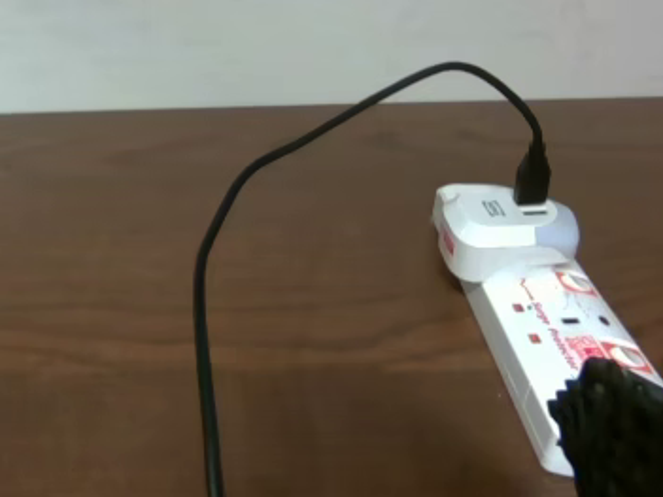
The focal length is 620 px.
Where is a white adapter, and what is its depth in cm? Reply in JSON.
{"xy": [507, 242], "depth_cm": 32.4}
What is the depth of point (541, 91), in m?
0.601
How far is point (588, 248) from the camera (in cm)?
39.9
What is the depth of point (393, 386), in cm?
30.6
